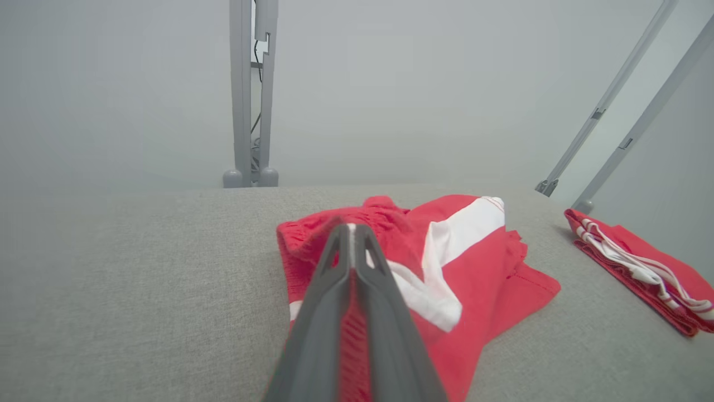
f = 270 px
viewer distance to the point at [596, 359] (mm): 213
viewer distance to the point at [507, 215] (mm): 393
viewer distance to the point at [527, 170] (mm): 912
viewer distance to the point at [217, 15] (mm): 403
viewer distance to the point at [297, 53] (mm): 483
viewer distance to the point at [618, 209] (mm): 828
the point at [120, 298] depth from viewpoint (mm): 175
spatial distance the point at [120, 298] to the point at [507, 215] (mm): 434
